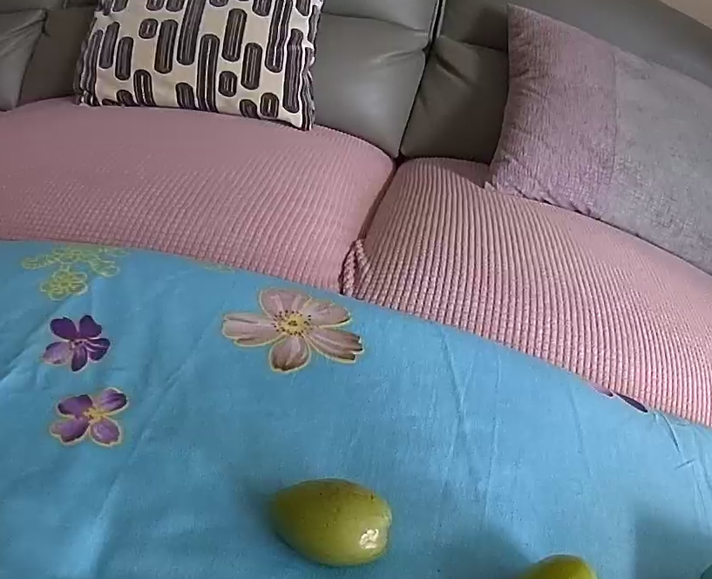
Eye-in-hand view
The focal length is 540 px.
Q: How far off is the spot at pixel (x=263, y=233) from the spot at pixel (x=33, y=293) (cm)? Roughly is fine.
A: 21 cm
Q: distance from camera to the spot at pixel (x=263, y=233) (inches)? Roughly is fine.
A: 19 in
